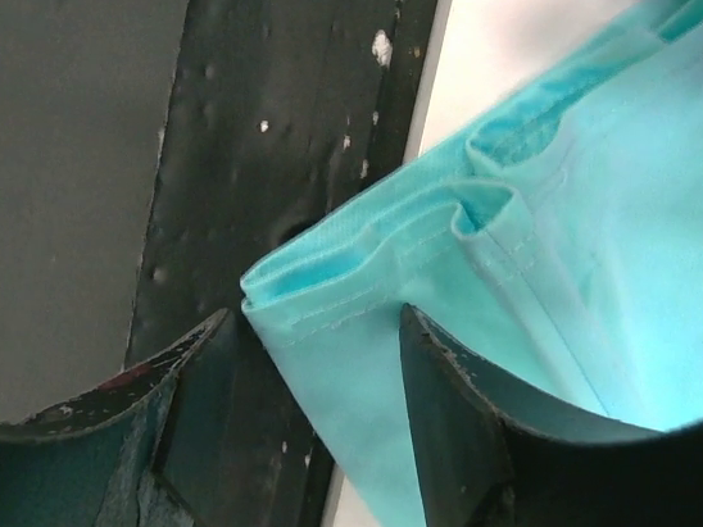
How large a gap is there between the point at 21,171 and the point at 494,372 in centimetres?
13.0

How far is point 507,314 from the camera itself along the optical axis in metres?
0.155

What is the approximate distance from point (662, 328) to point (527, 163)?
0.083 meters

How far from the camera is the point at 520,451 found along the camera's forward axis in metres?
0.064

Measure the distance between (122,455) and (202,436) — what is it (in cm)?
4.3

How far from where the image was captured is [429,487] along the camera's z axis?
0.116 meters

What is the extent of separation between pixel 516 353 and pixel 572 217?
4.6cm

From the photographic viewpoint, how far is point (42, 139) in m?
0.131

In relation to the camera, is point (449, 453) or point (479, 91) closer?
point (449, 453)

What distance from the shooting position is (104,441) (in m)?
0.060

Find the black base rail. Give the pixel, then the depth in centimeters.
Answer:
(281, 95), 14.5 centimeters

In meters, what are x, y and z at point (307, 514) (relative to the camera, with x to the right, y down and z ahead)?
(-0.015, 0.082, 0.164)

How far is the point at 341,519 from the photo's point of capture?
6.60 inches

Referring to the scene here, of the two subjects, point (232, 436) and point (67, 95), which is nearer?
point (67, 95)

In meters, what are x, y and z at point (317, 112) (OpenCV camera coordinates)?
(-0.010, -0.045, 0.148)

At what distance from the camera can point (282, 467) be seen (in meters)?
0.160

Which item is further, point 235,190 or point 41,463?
point 235,190

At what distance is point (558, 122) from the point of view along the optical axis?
149mm
